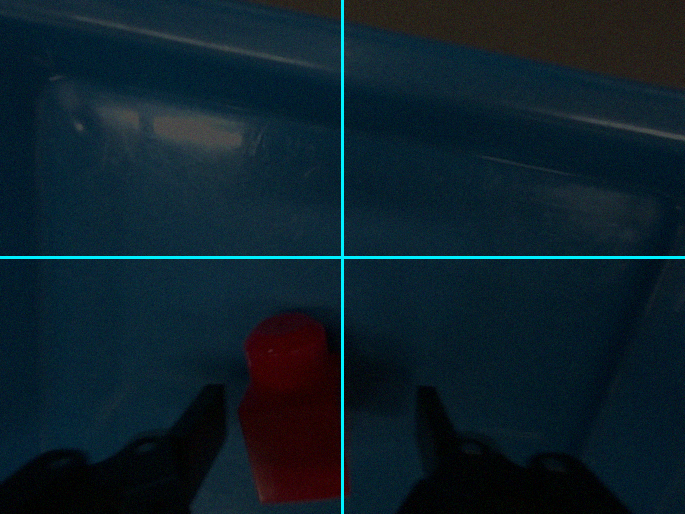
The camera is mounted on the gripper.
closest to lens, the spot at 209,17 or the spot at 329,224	the spot at 209,17
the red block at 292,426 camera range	4.9 inches
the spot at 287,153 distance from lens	5.2 inches
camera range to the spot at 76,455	4.2 inches
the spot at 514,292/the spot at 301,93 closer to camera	the spot at 301,93
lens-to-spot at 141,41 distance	3.8 inches
